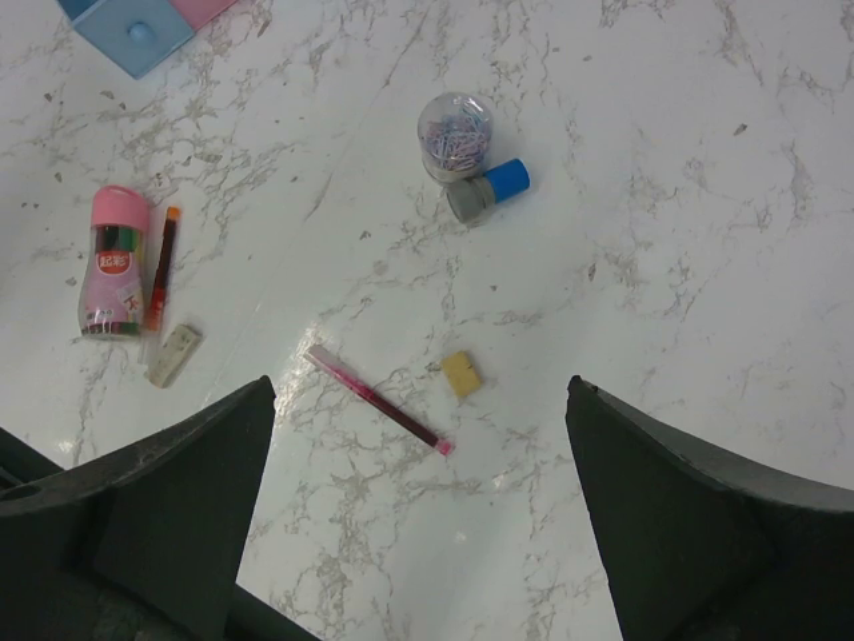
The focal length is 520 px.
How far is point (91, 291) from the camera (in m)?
0.418
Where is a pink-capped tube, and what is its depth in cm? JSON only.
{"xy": [114, 261], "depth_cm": 42.4}
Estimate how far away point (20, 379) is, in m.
0.460
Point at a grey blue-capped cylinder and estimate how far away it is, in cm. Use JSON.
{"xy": [486, 190], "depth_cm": 41.6}
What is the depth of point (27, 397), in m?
0.457
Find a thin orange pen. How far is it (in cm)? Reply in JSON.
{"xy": [163, 267], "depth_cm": 45.6}
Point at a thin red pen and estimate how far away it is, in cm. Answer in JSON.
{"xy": [378, 399], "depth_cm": 42.0}
